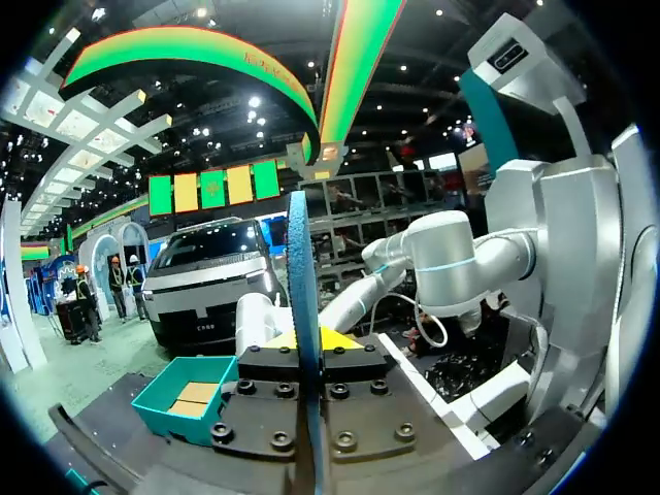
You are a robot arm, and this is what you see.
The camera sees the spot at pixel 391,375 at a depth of 656 millimetres.
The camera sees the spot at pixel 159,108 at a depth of 3279 millimetres.
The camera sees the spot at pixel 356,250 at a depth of 2376 millimetres.
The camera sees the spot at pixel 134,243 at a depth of 4314 millimetres.
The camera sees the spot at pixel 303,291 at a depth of 80 millimetres.
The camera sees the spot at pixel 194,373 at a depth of 701 millimetres.
